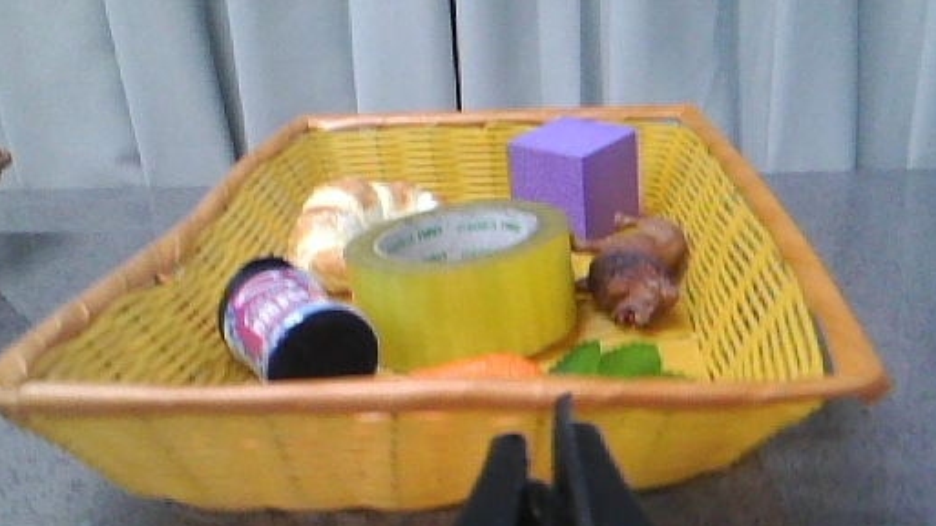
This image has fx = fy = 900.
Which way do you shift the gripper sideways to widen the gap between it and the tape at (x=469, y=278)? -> right
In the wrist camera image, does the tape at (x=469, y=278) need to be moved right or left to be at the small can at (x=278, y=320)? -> left
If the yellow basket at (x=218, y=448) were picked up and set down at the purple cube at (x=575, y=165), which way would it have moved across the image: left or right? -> right
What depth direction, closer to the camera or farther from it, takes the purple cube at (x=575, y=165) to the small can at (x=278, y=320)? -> closer
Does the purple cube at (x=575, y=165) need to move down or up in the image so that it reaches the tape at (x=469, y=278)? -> down
